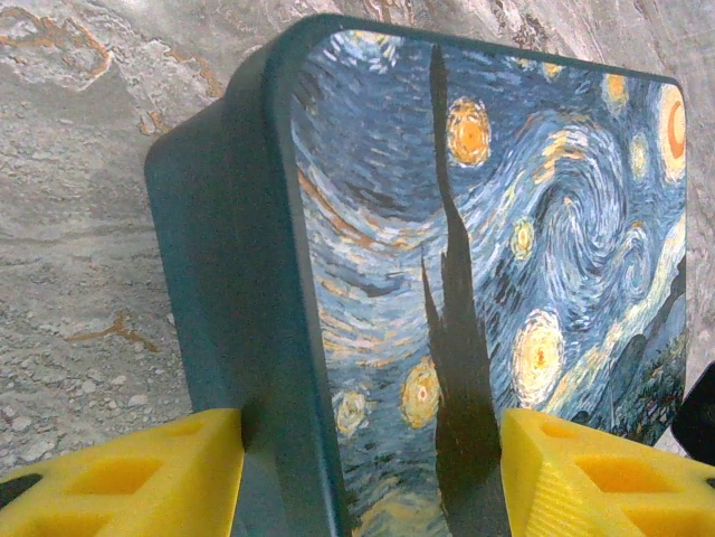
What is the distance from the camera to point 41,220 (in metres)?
0.101

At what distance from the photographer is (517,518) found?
0.083 meters

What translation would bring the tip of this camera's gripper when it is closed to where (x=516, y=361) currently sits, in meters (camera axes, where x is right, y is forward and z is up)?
(0.033, 0.004, 0.014)

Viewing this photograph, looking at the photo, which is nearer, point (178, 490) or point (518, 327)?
point (178, 490)

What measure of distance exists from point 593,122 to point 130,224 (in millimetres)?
123

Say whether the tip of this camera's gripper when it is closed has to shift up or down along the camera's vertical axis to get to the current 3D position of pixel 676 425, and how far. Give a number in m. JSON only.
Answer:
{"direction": "down", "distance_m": 0.029}

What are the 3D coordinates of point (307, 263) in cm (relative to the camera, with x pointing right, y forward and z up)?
(-0.8, 6.4, 0.1)

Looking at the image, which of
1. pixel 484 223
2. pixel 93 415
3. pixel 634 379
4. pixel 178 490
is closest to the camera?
pixel 178 490

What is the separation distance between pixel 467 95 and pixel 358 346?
5.0cm

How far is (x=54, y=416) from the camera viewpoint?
104 millimetres

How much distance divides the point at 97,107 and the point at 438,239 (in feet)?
0.297

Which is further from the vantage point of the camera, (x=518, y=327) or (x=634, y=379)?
(x=634, y=379)

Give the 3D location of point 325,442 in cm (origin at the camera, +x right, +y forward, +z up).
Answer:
(-0.6, 6.7, -2.7)

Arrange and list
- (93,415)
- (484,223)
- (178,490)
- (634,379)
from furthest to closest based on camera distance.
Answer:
1. (634,379)
2. (93,415)
3. (484,223)
4. (178,490)

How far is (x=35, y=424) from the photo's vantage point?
0.102m

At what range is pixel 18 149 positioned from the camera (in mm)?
98

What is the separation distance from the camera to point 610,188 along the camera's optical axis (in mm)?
120

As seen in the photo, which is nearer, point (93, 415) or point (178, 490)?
point (178, 490)

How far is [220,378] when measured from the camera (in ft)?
0.316

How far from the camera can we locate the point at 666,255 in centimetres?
15.1

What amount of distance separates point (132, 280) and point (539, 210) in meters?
0.102

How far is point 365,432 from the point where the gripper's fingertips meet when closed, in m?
0.023

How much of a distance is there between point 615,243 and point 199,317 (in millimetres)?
114

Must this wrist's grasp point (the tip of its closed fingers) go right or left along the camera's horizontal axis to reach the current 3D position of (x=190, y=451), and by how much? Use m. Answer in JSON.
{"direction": "left", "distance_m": 0.030}

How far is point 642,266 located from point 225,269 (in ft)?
0.420

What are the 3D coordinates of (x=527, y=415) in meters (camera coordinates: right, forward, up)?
(0.032, 0.084, -0.028)

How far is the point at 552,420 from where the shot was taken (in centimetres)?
8.2
